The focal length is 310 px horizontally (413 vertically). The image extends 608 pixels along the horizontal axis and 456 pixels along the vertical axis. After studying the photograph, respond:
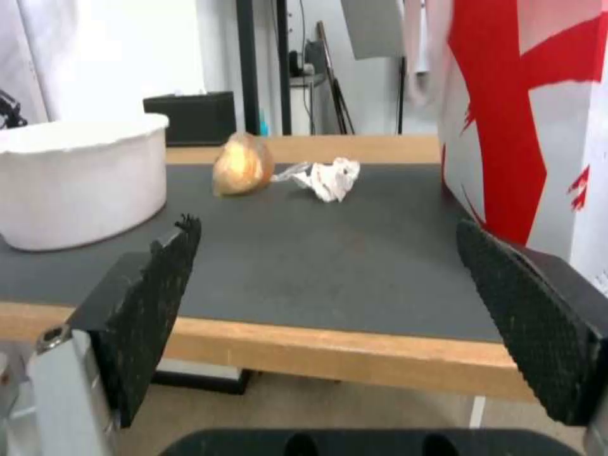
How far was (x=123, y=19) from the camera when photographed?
83.9 centimetres

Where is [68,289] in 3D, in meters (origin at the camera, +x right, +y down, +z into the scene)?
(-0.239, 0.048, 0.308)

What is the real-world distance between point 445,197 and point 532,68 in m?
0.249

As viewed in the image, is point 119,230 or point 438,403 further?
point 438,403

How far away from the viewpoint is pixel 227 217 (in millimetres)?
421

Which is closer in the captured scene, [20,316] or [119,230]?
[20,316]

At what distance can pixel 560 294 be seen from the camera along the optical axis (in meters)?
0.079

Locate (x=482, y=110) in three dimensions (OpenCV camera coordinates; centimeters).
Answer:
(15.1, -7.4, 26.1)

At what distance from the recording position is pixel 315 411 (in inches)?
44.11

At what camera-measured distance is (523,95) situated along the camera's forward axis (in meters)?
0.219

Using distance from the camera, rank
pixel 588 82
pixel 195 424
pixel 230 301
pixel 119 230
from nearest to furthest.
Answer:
pixel 588 82
pixel 230 301
pixel 119 230
pixel 195 424

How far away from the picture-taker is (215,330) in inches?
9.98

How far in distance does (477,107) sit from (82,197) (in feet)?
1.347

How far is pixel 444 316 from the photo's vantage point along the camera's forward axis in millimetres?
246

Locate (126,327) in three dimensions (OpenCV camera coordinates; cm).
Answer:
(-4.5, 1.9, 7.7)

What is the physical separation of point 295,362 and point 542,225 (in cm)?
20.1

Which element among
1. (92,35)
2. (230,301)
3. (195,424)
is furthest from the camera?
(195,424)

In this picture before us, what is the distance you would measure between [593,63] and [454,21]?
112 millimetres

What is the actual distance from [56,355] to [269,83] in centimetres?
145.9

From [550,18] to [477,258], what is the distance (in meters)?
0.161

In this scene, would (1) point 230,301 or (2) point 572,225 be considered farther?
(1) point 230,301

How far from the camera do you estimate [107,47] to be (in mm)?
872

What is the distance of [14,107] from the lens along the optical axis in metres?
0.794
